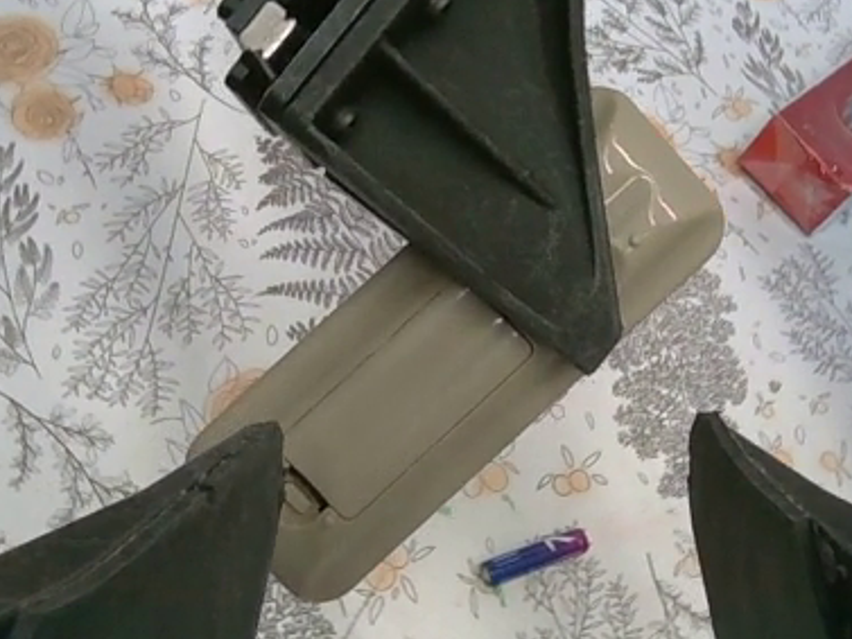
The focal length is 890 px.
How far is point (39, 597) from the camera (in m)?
0.076
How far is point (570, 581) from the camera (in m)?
0.354
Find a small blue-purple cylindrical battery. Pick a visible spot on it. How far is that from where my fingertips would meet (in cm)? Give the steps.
Where the fingertips would meet: at (485, 442), depth ≈ 14.9 cm
Small blue-purple cylindrical battery: at (561, 545), depth ≈ 35.0 cm
Ahead = object depth - fingertip depth = 35.0 - 14.9 = 20.1 cm
Right of the fingertips ≈ 2.8 cm
Down from the fingertips ≈ 6.6 cm
Total distance = √(ahead² + right² + down²) = √(20.1² + 2.8² + 6.6²) = 21.3 cm
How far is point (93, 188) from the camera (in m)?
0.386
